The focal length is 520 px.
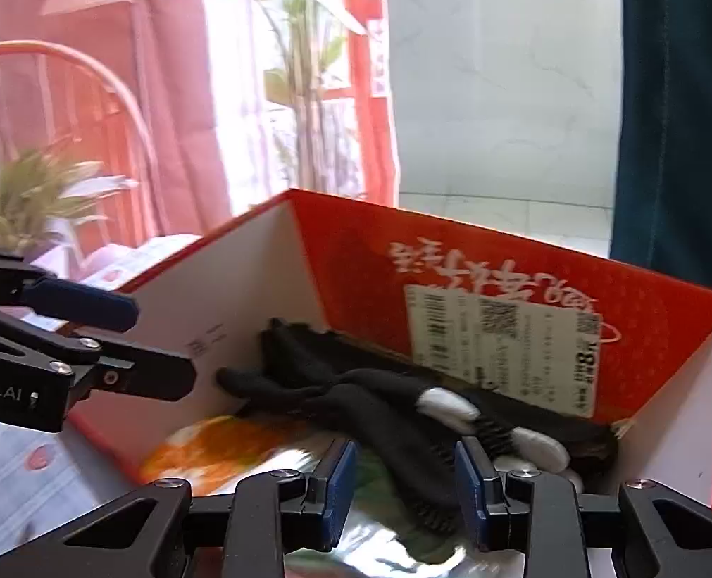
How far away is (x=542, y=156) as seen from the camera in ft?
5.99

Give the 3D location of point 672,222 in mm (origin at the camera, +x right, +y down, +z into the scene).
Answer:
(219, -50, 321)

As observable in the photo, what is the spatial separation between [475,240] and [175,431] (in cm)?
21.6

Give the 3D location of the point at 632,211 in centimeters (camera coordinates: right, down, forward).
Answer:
(19.4, -5.8, 33.6)

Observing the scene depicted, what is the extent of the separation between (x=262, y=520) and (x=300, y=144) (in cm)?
80.5

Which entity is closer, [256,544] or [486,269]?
[256,544]

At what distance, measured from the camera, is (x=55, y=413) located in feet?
0.40

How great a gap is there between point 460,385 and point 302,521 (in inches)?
10.64

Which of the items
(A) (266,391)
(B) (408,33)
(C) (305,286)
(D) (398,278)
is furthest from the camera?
(B) (408,33)

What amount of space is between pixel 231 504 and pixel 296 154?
0.79m

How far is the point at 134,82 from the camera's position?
22.52 inches

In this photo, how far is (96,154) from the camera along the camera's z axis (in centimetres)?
56.3

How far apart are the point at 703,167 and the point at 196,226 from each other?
2.056ft

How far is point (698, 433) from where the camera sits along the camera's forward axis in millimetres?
181

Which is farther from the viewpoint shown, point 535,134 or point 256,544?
point 535,134

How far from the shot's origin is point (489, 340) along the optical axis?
1.069ft

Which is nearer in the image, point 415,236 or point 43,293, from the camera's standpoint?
point 43,293

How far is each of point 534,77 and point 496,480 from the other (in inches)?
73.78

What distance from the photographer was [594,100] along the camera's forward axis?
5.421 feet

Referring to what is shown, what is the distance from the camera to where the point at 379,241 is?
34.8 centimetres

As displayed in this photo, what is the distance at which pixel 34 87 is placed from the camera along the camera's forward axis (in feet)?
1.54

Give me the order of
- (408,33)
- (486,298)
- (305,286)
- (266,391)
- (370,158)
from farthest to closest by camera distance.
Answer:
(408,33), (370,158), (305,286), (486,298), (266,391)

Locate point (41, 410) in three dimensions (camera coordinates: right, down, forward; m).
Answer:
(-0.085, 0.030, 0.120)
